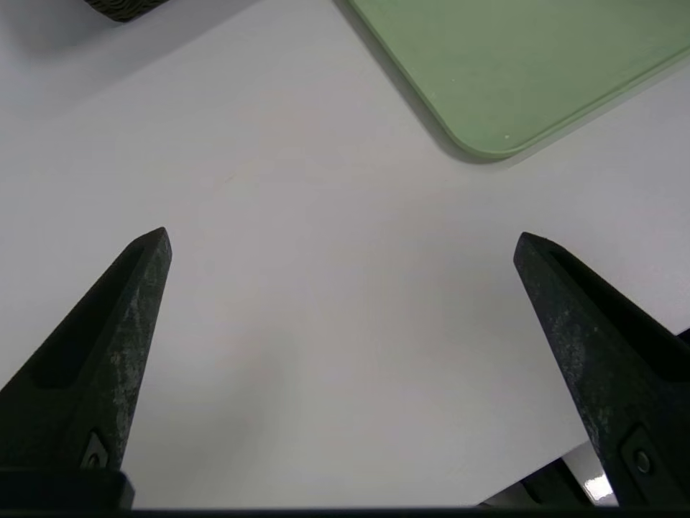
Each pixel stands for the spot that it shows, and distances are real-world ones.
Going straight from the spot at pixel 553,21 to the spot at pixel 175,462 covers 0.397 meters.
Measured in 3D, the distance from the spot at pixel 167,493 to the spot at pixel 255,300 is 0.132 meters.
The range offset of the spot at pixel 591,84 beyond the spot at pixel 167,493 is 0.050 meters.
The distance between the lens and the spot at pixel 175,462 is 0.283 meters.
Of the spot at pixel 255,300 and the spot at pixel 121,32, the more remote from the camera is the spot at pixel 121,32.
